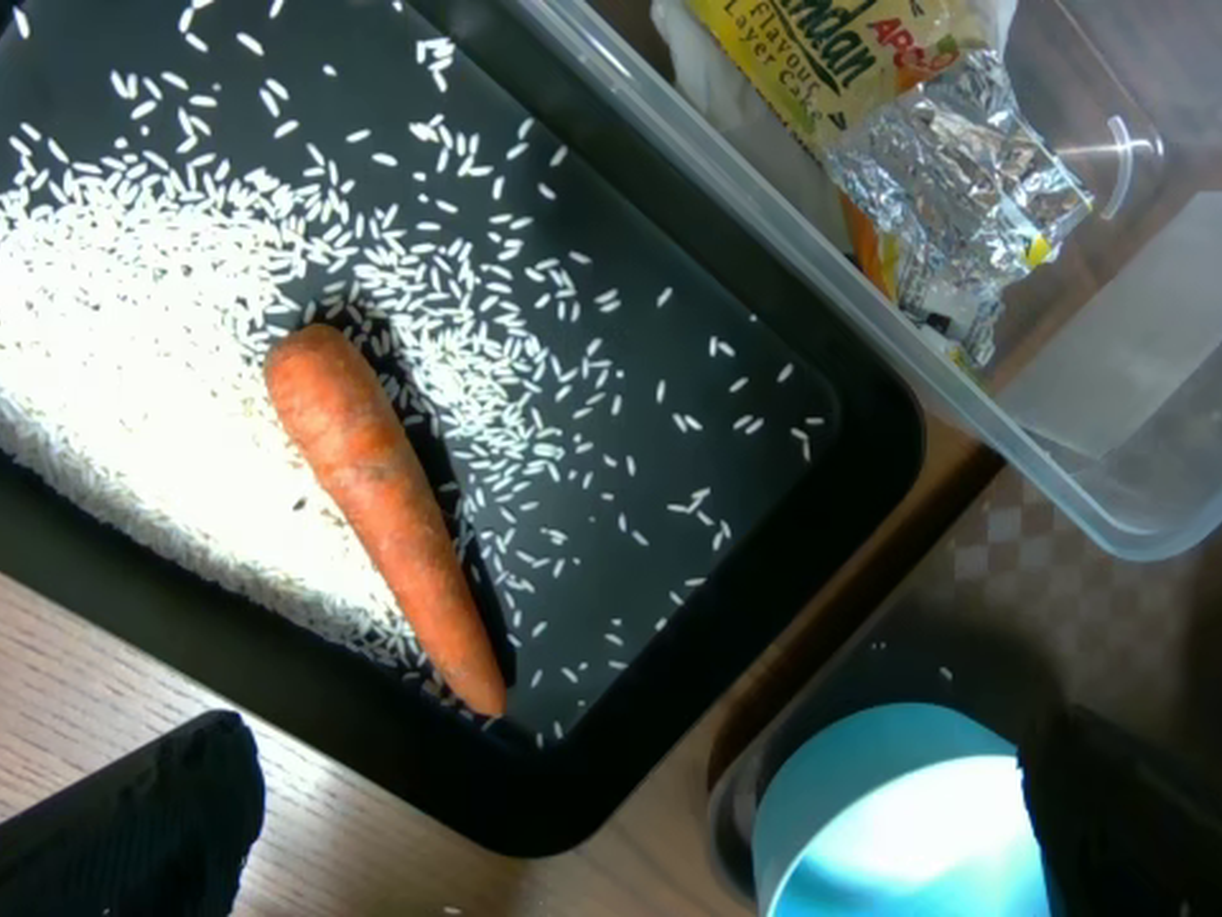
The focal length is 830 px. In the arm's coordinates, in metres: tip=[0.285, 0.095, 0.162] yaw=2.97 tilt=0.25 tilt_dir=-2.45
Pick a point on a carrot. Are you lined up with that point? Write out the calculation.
Carrot: pixel (332, 403)
Spot straight below the gripper: (543, 425)
Offset right in the picture ≈ -0.057 m
Offset up in the picture ≈ 0.013 m
Picture right, in the arm's axes = (cos(yaw), sin(yaw)) = (cos(2.97), sin(2.97)) = (-0.985, 0.171)
Picture up, in the arm's axes = (-sin(yaw), cos(yaw)) = (-0.171, -0.985)
Move = offset right × picture right + offset up × picture up = -0.057 × (-0.985, 0.171) + 0.013 × (-0.171, -0.985) = (0.054, -0.023) m
Target = tip + move = (0.285, 0.095) + (0.054, -0.023) = (0.339, 0.072) m
Distance to move = √(0.054² + (-0.023)²) = 0.059 m
Lined up (within 0.02 m)? 0.059 ≥ 0.02, so no
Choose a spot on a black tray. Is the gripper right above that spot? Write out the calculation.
Black tray: pixel (523, 798)
Spot straight below the gripper: (543, 425)
Offset right in the picture ≈ -0.010 m
Offset up in the picture ≈ -0.125 m
Picture right, in the arm's axes = (cos(yaw), sin(yaw)) = (cos(2.97), sin(2.97)) = (-0.985, 0.171)
Picture up, in the arm's axes = (-sin(yaw), cos(yaw)) = (-0.171, -0.985)
Move = offset right × picture right + offset up × picture up = -0.010 × (-0.985, 0.171) + (-0.125) × (-0.171, -0.985) = (0.031, 0.121) m
Target = tip + move = (0.285, 0.095) + (0.031, 0.121) = (0.316, 0.216) m
Distance to move = √(0.031² + 0.121²) = 0.125 m
Lined up (within 0.02 m)? 0.125 ≥ 0.02, so no
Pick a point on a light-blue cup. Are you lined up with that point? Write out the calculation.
Light-blue cup: pixel (892, 826)
Spot straight below the gripper: (543, 425)
Offset right in the picture ≈ 0.126 m
Offset up in the picture ≈ -0.155 m
Picture right, in the arm's axes = (cos(yaw), sin(yaw)) = (cos(2.97), sin(2.97)) = (-0.985, 0.171)
Picture up, in the arm's axes = (-sin(yaw), cos(yaw)) = (-0.171, -0.985)
Move = offset right × picture right + offset up × picture up = 0.126 × (-0.985, 0.171) + (-0.155) × (-0.171, -0.985) = (-0.098, 0.174) m
Target = tip + move = (0.285, 0.095) + (-0.098, 0.174) = (0.187, 0.269) m
Distance to move = √((-0.098)² + 0.174²) = 0.200 m
Lined up (within 0.02 m)? 0.200 ≥ 0.02, so no
